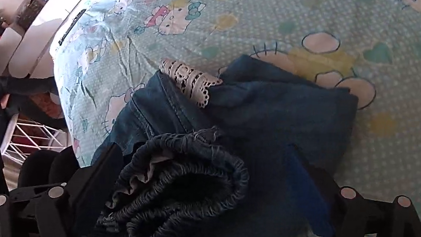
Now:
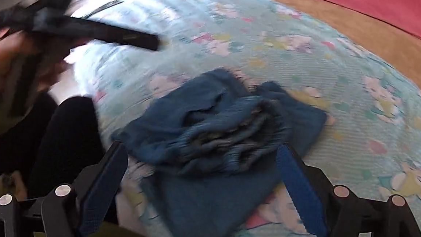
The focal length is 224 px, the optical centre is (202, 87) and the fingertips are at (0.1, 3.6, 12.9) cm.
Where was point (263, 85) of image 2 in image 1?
[230, 69]
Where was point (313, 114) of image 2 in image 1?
[323, 107]
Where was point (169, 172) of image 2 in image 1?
out of view
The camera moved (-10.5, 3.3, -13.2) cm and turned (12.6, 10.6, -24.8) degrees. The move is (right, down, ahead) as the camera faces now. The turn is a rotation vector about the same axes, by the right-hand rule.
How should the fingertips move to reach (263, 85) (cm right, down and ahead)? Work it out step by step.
Match in image 1: (230, 69)
Lens distortion: small
Corrected for the turn = (230, 69) rotated by (-12.6, -10.6, 24.8) degrees = (184, 122)
Parallax in x = 184 − 263 = -79 px
Pixels from centre = 184 − 202 = -18 px
Depth = (focal length × move right − pixels from centre × move ahead) / parallax = (224 × (-10.5) − (-18) × (-13.2)) / (-79) = (-2352 − 237.6) / (-79) = -2589.6 / (-79) = 32.8 cm
Right of the camera ≈ 9.2 cm
Down from the camera ≈ -0.3 cm
Offset = (right, down, depth) − fingertips = (9.2, -0.3, 32.8) − (0.1, 3.6, 12.9) = (9.1, -3.9, 19.9) cm
Would closing now pinch that exact spot? no
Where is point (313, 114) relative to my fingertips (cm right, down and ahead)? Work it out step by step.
Match in image 1: (323, 107)
Lens distortion: large, but it has little effect on this depth
Corrected for the turn = (323, 107) rotated by (-12.6, -10.6, 24.8) degrees = (252, 195)
Parallax in y = 195 − 114 = 81 px
Pixels from centre = 195 − 87 = 108 px
Depth = (focal length × move down − pixels from centre × move ahead) / parallax = (224 × 3.3 − 108 × (-13.2)) / 81 = (739.2 − (-1425.6)) / 81 = 2164.8 / 81 = 26.7 cm
Right of the camera ≈ 14.6 cm
Down from the camera ≈ 3.6 cm
Offset = (right, down, depth) − fingertips = (14.6, 3.6, 26.7) − (0.1, 3.6, 12.9) = (14.5, 0.0, 13.8) cm
Would closing now pinch that exact spot? no
